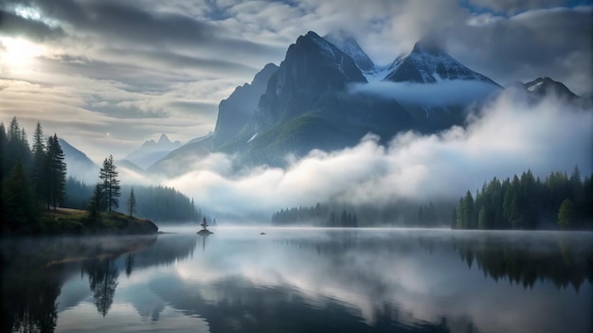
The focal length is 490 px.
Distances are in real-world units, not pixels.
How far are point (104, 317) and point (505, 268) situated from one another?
5359 cm

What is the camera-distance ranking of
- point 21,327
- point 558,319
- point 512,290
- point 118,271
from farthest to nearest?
point 118,271, point 512,290, point 558,319, point 21,327

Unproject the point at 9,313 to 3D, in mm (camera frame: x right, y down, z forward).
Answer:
(-19689, 10121, 33469)

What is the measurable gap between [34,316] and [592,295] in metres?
48.0

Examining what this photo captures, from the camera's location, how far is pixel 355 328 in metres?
32.9

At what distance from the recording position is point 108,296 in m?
43.4

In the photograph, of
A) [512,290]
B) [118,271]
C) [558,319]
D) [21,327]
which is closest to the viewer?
[21,327]

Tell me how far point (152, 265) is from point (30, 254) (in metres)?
20.1

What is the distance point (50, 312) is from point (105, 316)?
390cm

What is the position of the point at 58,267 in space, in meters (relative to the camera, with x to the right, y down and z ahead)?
(-29.96, 12.69, 61.25)

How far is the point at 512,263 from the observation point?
72188 millimetres

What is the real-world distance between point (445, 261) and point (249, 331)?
54110 mm

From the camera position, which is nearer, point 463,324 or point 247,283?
point 463,324

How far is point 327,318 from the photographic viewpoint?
1416 inches

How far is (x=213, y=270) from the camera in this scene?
67188 millimetres

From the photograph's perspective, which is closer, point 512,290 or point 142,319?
point 142,319

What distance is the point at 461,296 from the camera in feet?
152

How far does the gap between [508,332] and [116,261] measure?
56375 millimetres

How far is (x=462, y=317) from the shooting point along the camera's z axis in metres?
37.3

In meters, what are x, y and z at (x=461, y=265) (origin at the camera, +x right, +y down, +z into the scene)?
(24.54, 14.70, 72.31)

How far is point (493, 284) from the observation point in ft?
177

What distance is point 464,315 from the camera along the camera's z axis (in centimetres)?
3800

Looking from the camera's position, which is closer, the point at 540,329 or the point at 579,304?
the point at 540,329
